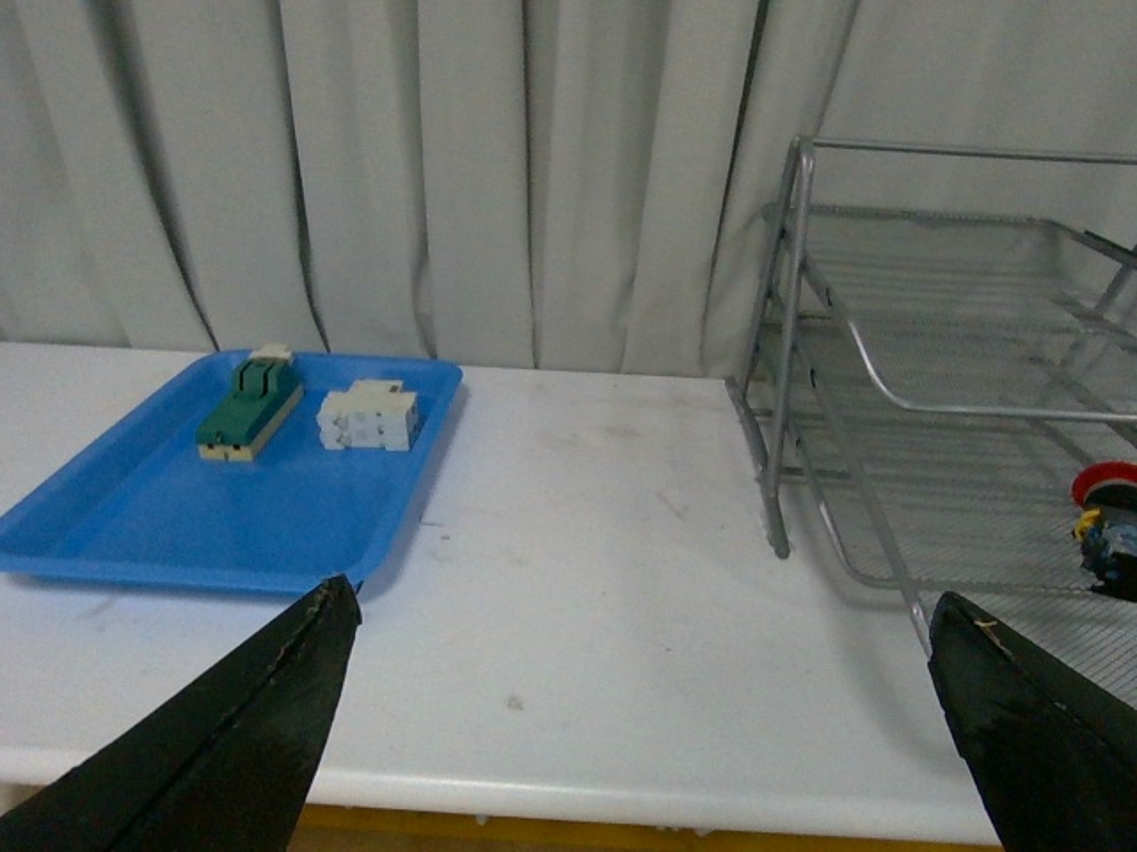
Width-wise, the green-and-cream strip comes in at 54mm.
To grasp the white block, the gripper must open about 82mm.
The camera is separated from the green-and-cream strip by 607mm.
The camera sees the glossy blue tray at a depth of 521mm.
